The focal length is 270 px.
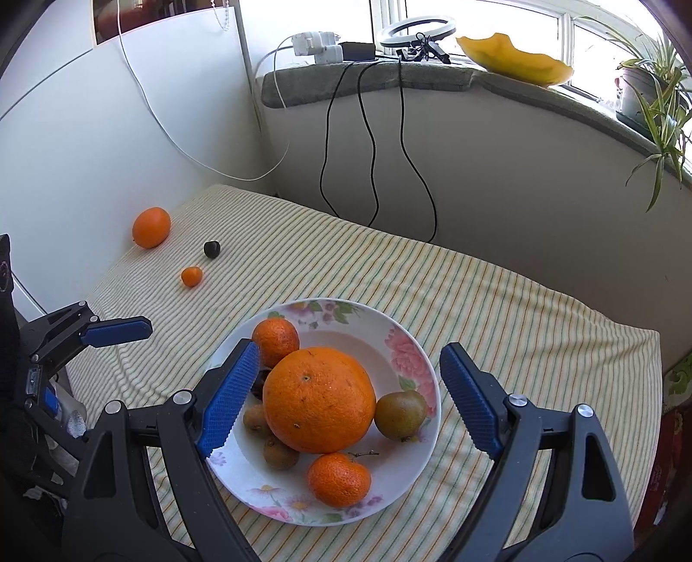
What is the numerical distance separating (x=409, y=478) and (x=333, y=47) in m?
0.567

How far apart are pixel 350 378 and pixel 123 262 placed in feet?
1.515

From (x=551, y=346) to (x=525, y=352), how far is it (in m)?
0.031

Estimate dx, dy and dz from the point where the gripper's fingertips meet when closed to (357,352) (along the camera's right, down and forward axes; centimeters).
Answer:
(0.7, 2.7, 7.8)

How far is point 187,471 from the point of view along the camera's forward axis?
0.041 meters

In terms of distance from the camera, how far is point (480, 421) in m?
0.067

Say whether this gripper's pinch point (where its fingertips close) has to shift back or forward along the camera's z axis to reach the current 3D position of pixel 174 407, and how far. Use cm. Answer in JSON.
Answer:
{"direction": "back", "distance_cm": 6.7}

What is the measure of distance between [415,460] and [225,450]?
12.9 centimetres

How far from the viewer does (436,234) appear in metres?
0.479

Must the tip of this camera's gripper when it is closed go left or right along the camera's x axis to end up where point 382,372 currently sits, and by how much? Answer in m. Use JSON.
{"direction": "right", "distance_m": 0.025}

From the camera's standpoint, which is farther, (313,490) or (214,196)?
(214,196)

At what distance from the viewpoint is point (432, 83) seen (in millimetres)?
288

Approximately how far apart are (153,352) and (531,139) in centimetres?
53.6

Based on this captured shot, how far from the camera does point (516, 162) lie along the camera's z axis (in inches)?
11.73

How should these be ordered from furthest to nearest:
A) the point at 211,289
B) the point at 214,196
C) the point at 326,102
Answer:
the point at 214,196 > the point at 326,102 > the point at 211,289

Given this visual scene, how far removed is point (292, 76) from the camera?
1.300 ft

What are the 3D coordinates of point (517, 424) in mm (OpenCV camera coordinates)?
(49, 43, 56)

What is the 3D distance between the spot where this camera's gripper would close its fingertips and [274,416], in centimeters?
6.5

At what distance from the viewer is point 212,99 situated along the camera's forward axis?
1.333 ft

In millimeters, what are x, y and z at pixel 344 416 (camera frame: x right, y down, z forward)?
(-2, 78, 131)

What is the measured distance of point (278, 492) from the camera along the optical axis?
125 millimetres

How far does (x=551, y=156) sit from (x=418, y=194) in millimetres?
236

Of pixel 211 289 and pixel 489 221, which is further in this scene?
pixel 489 221

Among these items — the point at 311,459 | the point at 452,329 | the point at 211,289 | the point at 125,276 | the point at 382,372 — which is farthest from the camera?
the point at 125,276

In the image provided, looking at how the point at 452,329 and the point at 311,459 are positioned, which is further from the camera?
the point at 452,329

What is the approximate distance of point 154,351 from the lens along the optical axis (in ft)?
0.757

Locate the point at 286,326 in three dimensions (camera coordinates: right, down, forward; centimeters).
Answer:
(-4.4, 3.9, 18.8)
